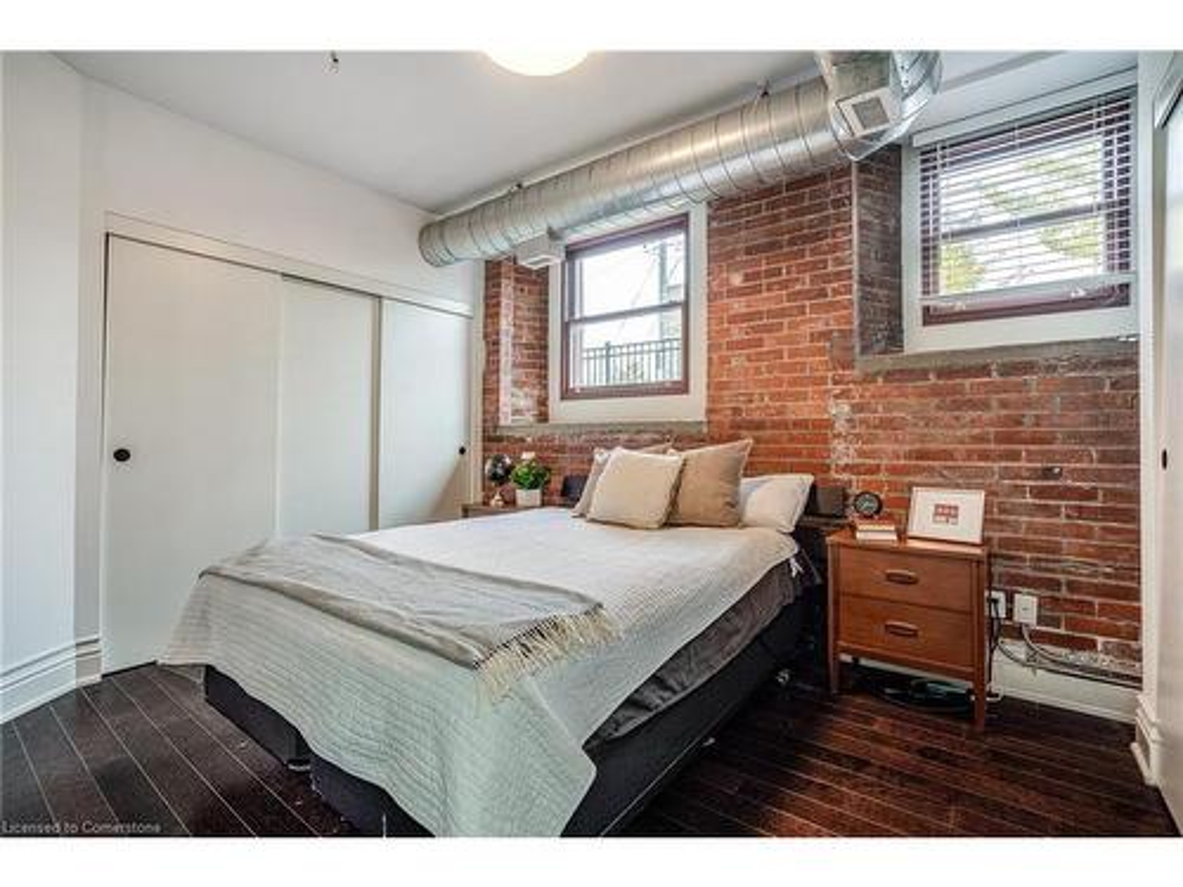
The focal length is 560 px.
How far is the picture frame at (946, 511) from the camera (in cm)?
228.3
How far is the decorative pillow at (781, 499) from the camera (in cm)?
250.6
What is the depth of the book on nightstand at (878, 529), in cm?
225.2
